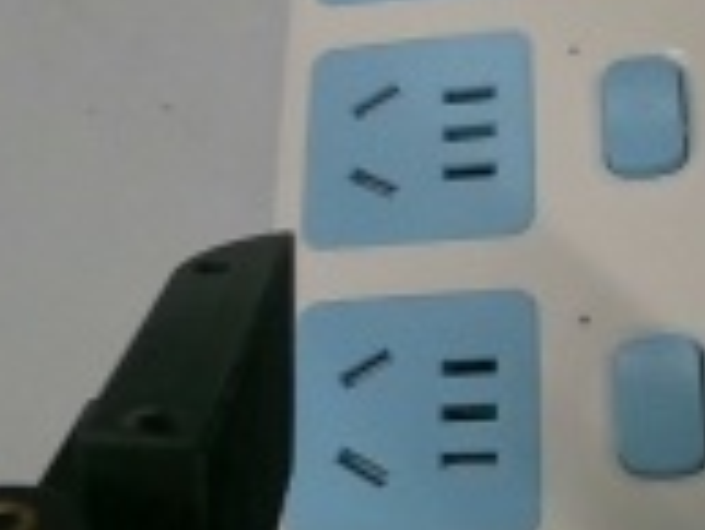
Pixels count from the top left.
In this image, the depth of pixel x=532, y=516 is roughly 14.9 cm.
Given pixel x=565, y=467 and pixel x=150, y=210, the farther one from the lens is pixel x=150, y=210.
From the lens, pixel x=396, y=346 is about 16.2 cm away.
